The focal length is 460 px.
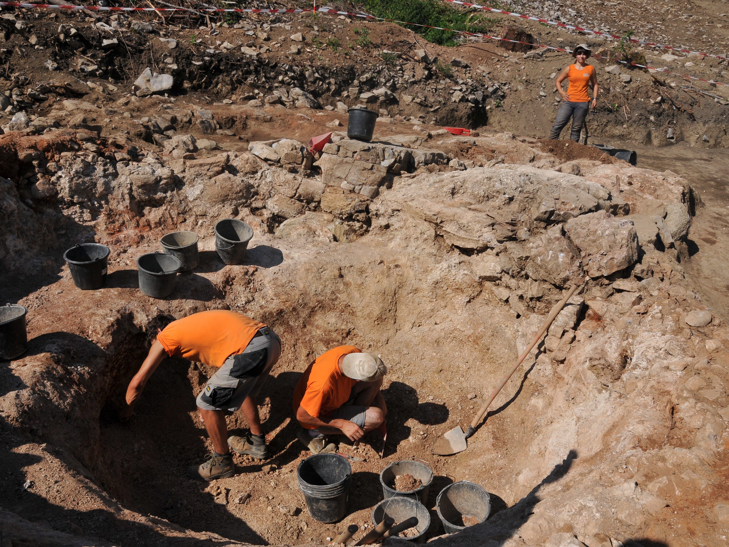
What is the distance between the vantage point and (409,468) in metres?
3.76

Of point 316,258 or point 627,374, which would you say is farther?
point 316,258

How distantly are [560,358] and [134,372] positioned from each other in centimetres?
380

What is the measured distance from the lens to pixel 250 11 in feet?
30.2

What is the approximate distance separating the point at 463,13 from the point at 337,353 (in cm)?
1146

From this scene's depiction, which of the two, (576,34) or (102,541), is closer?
(102,541)

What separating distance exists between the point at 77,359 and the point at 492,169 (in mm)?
4533

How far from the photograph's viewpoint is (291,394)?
4430 mm

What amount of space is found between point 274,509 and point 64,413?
5.33 ft

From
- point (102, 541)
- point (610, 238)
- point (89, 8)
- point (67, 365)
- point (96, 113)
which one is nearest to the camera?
point (102, 541)

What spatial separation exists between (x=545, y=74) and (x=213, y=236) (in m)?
8.67

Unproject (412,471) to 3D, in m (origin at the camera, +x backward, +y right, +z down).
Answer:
(-3.76, 0.39, 1.63)

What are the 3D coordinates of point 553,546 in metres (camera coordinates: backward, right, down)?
(-2.30, 0.95, 1.37)

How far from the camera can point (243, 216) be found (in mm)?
5289

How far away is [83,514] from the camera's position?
96.7 inches

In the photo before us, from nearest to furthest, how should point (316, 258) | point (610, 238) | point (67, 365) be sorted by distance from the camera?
point (67, 365) → point (610, 238) → point (316, 258)

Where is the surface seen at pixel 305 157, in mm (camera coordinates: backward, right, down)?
(-5539, -714, -1397)

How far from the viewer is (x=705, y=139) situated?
10.2 m

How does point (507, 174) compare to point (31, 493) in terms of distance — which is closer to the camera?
point (31, 493)

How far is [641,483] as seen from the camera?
8.36 feet

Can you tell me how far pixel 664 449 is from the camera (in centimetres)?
273

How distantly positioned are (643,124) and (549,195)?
23.0 feet

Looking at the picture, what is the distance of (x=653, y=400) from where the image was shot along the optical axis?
3109mm
